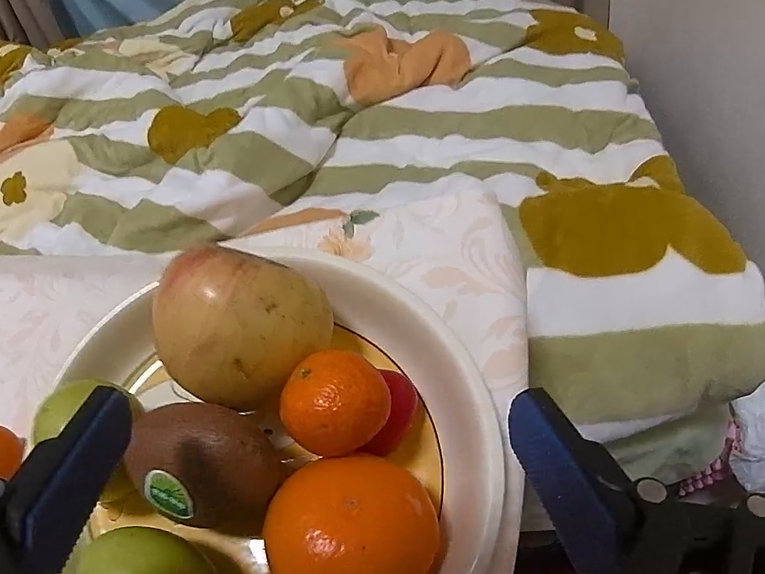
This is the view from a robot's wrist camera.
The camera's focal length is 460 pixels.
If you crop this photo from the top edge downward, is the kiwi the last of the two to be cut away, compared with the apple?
Yes
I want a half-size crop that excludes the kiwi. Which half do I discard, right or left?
Left
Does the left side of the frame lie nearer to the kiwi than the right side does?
Yes
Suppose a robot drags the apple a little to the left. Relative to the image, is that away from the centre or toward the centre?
Away from the centre
